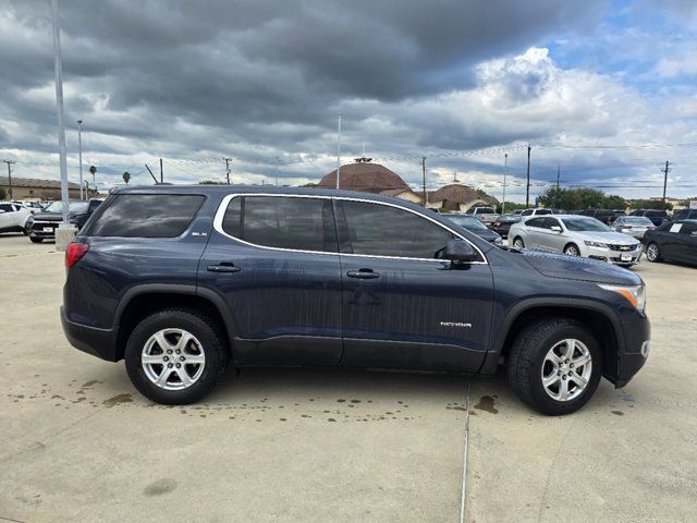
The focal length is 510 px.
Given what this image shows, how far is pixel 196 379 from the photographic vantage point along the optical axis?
3.91 meters

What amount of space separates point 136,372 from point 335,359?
1.53 meters

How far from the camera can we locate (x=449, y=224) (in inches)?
156

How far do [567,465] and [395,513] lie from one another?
1.24 meters

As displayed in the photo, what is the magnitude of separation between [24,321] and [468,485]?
6.09 metres

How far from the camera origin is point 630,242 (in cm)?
1309

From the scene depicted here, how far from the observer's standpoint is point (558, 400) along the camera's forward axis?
3861 mm

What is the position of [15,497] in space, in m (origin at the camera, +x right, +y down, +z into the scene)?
(-1.78, 1.26, 2.73)

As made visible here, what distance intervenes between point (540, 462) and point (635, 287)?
1.63 meters

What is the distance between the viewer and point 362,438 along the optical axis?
3469mm

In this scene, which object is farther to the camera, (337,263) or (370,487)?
(337,263)

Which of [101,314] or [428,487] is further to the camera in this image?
[101,314]

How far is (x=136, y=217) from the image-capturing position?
411 cm

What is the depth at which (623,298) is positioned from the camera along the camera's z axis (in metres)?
3.86

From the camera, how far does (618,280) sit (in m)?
3.89

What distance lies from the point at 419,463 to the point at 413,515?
538 mm

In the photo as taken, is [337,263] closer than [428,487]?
No

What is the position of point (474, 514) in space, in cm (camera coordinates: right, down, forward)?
(65, 132, 265)

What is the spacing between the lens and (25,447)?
3.27 metres

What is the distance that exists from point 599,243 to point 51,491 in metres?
13.0

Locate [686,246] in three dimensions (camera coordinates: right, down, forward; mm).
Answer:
(9422, -410, 14203)
